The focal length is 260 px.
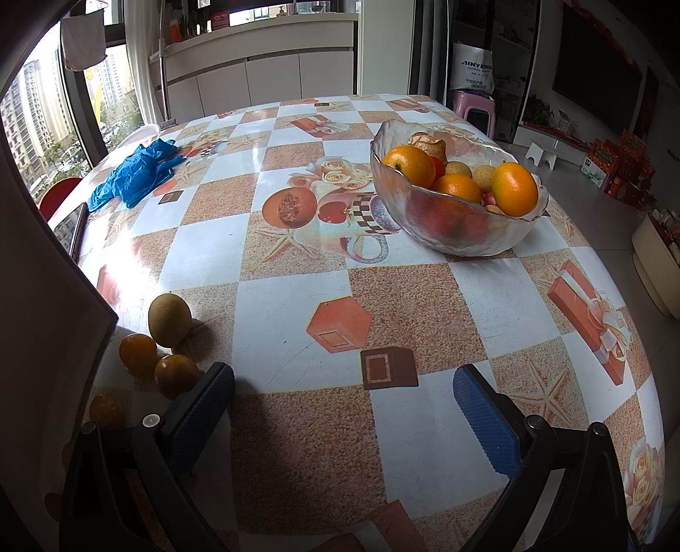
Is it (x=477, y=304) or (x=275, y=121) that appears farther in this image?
(x=275, y=121)

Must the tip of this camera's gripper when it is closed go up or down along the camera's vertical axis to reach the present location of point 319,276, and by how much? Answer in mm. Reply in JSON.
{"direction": "up", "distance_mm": 42}

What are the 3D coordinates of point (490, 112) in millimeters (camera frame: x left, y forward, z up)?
(-895, 1131, 1079)

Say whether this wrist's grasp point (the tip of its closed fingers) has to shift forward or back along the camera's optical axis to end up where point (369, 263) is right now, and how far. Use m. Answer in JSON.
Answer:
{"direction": "forward", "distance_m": 0.022}

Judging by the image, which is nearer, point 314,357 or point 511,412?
point 511,412

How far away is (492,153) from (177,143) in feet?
1.415

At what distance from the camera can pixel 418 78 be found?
3.295 feet

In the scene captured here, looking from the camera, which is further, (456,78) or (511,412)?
(456,78)

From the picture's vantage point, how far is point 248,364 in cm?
11.6

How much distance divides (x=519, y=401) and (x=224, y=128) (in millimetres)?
468

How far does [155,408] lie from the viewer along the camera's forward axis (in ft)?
0.322

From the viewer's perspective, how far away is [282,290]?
0.464 ft

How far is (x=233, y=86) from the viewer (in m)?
1.008

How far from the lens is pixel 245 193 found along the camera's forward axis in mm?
199

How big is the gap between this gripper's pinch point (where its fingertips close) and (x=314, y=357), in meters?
0.018

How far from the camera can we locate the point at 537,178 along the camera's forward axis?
0.134m

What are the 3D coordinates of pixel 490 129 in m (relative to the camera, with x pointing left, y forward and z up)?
(-0.931, 1.231, 1.014)

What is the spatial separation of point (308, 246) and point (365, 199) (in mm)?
64

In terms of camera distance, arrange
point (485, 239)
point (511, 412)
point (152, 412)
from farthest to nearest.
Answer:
point (485, 239) → point (152, 412) → point (511, 412)

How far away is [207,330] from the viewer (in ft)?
0.413

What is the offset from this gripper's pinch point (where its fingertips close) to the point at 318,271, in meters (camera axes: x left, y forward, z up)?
(0.013, 0.018, 0.046)

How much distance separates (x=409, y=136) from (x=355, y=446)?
205 mm

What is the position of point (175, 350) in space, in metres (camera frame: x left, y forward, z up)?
(0.090, 0.118, -0.032)

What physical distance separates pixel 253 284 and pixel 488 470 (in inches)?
6.13

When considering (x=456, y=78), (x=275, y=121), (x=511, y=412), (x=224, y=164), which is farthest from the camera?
(x=456, y=78)

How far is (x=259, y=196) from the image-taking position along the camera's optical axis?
0.642 ft

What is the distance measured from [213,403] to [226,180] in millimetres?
206
